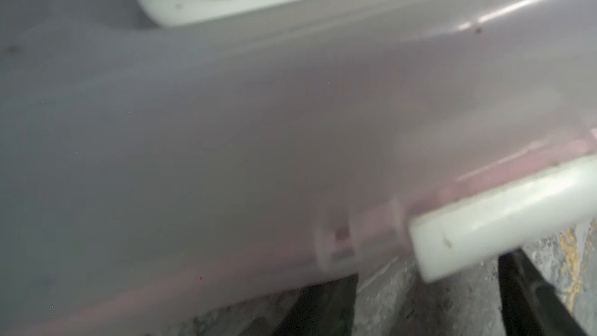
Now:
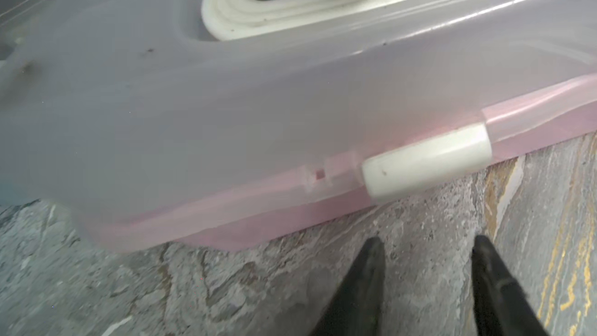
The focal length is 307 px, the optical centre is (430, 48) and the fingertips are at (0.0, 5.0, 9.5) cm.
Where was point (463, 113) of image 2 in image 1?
[561, 135]
